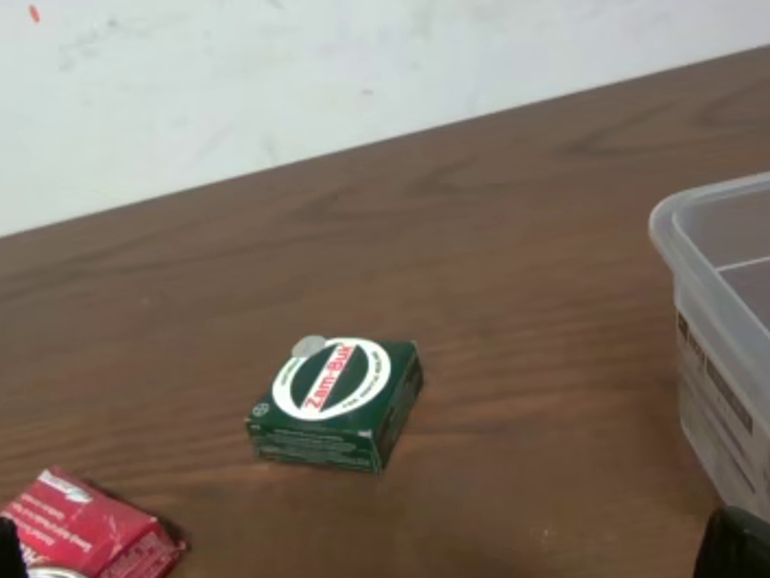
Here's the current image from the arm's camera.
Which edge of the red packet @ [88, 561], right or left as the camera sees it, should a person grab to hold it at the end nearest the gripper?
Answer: Right
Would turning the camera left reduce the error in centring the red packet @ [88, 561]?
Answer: Yes
